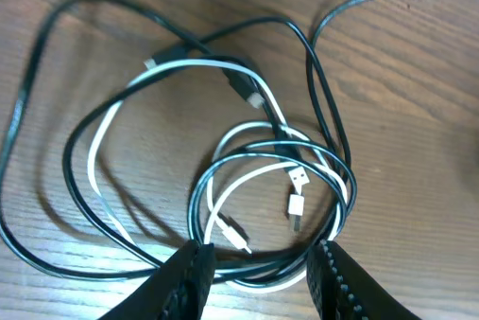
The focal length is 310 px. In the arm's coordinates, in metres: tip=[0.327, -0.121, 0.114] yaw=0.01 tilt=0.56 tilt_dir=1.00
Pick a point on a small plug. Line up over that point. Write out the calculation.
Small plug: at (296, 198)
Where the gripper would land: (202, 200)
Gap right in the image ≈ 0.071 m
Gap up in the image ≈ -0.001 m
Image right, in the arm's axes = (cos(yaw), sin(yaw)) = (cos(0.01), sin(0.01)) = (1.000, 0.010)
Image up, in the arm's axes = (-sin(yaw), cos(yaw)) = (-0.010, 1.000)
Move = gap right × image right + gap up × image up = 0.071 × (1.000, 0.010) + (-0.001) × (-0.010, 1.000) = (0.071, 0.000) m
Target = tip + move = (0.327, -0.121) + (0.071, 0.000) = (0.398, -0.121) m
Length of the move = √(0.071² + 0.000²) = 0.071 m
Lined up before the move (within 0.02 m)? 0.071 ≥ 0.02, so no
